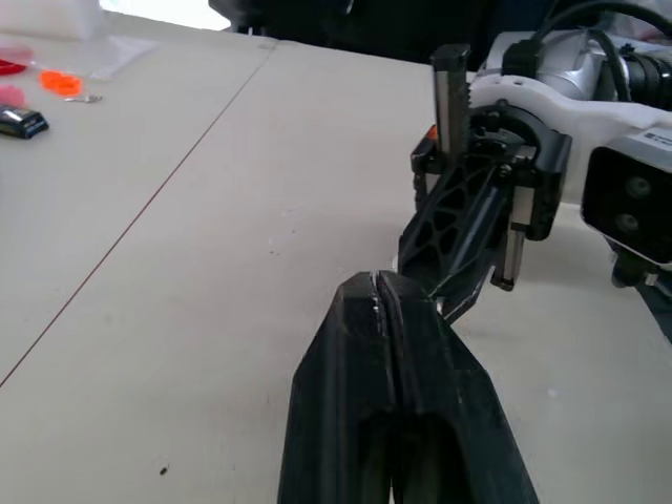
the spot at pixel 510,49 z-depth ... 186 millimetres.
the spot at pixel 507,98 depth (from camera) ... 169 millimetres.
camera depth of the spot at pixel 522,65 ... 180 millimetres.
